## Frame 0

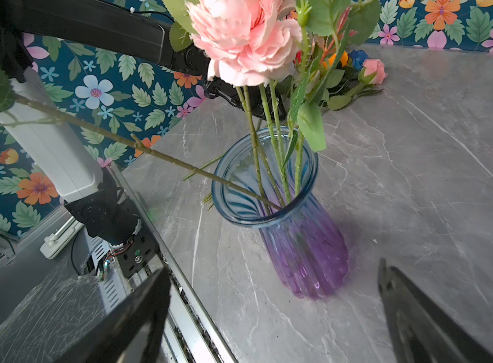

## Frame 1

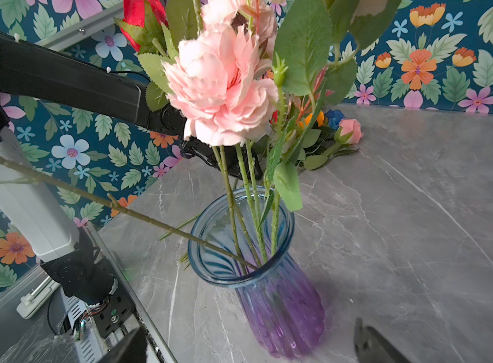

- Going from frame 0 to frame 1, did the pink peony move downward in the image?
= yes
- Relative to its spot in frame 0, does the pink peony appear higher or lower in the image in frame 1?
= lower
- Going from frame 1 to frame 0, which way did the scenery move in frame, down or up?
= up
